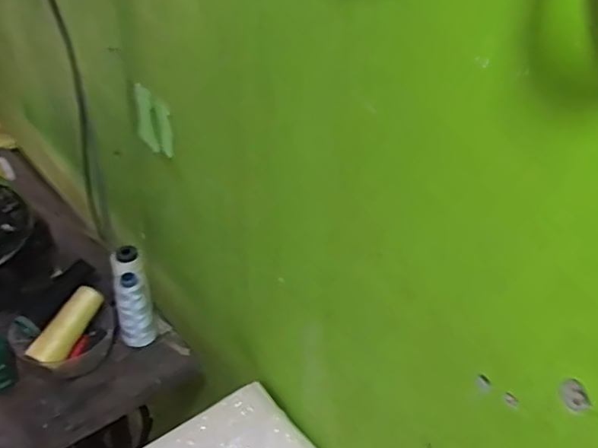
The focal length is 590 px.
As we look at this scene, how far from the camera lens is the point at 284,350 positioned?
717 millimetres

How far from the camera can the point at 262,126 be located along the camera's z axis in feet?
1.96

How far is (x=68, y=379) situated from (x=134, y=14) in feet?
1.54

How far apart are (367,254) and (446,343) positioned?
0.10 meters

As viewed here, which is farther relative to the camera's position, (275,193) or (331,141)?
(275,193)

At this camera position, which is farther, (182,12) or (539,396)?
(182,12)

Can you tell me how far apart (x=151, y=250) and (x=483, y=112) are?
2.412 ft

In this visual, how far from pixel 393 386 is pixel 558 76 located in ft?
1.09

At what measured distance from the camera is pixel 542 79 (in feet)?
1.01

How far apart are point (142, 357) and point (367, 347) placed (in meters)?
0.41

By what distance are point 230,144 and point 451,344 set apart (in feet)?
1.09

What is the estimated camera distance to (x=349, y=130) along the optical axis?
0.49 m

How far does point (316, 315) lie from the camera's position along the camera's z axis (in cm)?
60.3

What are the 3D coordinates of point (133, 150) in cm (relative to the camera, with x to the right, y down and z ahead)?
(-23.5, -10.5, 87.5)

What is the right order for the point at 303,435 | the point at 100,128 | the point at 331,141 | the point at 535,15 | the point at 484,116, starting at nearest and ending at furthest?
the point at 535,15 < the point at 484,116 < the point at 331,141 < the point at 303,435 < the point at 100,128

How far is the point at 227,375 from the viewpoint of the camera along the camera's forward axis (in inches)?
32.40

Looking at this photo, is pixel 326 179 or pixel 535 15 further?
pixel 326 179

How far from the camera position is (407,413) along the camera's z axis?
1.743 feet

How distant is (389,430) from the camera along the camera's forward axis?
0.58m

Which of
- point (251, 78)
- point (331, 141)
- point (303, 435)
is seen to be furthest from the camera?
point (303, 435)

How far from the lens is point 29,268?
93.2cm

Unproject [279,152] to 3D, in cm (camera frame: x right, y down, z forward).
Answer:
(-1.8, -7.1, 59.0)

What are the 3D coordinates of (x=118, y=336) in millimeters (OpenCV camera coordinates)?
(-249, 158, 841)
